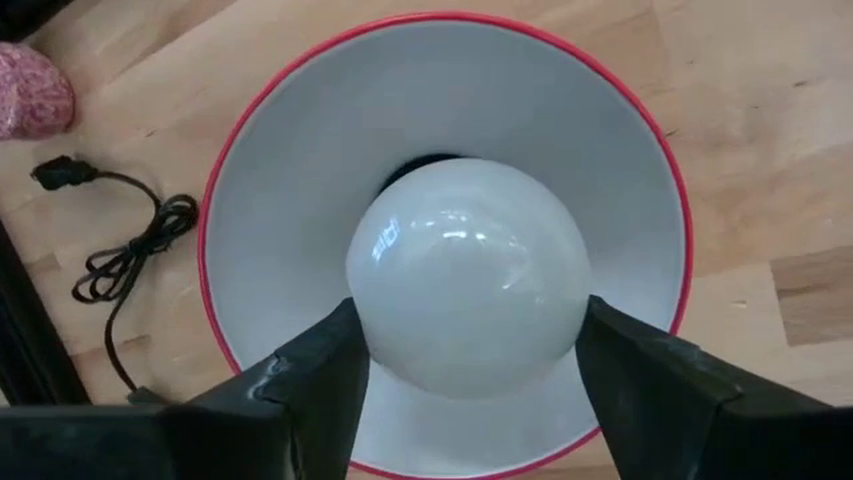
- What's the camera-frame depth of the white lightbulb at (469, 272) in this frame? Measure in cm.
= 8.7
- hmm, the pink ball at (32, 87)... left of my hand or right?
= left
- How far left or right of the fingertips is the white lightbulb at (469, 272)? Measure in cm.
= left: 0.3
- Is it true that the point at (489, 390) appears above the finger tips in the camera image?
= no
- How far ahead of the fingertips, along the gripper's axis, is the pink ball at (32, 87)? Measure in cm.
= 20.6
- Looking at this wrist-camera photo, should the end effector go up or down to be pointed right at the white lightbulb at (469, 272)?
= up
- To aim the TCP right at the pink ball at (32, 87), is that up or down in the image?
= up
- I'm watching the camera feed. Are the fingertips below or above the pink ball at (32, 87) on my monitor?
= below
